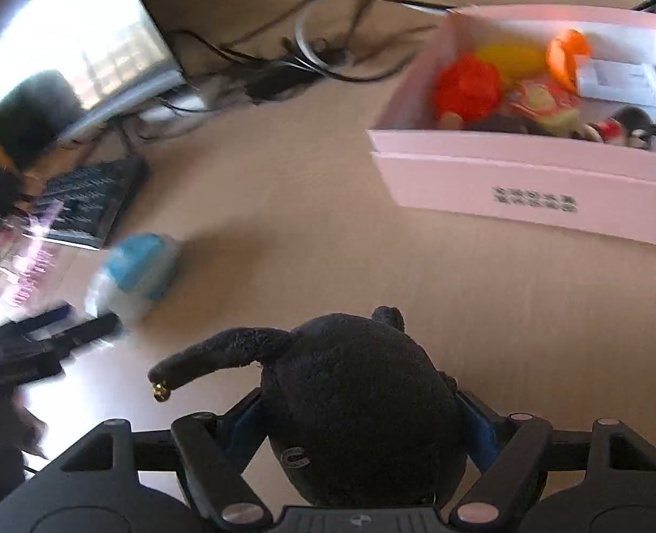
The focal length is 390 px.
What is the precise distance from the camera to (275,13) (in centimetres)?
44.9

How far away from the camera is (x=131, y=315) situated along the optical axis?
32.8cm

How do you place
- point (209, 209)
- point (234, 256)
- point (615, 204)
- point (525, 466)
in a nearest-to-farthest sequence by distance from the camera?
point (525, 466) → point (615, 204) → point (234, 256) → point (209, 209)

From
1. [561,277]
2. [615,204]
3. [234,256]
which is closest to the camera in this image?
[615,204]

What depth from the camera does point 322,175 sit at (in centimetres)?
33.7

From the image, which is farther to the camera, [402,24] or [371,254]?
[402,24]

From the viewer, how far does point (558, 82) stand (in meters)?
0.266

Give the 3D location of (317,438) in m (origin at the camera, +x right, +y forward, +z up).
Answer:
(-0.003, 0.101, -0.045)

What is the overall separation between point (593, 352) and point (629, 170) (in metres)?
0.095

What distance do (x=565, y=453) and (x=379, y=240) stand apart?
0.678ft

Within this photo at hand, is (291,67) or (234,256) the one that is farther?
(291,67)

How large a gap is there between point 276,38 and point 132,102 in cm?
21.2

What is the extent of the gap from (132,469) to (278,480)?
0.161 metres

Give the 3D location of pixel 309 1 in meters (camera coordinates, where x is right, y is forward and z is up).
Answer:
(-0.027, 0.375, 0.290)

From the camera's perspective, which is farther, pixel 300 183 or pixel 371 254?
pixel 300 183

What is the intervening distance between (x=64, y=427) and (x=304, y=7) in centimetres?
49.6

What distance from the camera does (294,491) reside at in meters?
0.196

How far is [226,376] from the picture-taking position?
10.25 inches

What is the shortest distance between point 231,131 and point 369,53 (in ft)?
0.626

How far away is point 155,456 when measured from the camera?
0.260 ft

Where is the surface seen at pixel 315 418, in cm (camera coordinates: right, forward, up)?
(-0.4, 10.2, -4.0)

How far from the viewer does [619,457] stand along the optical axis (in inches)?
2.53

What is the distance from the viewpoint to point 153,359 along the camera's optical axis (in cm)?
30.2
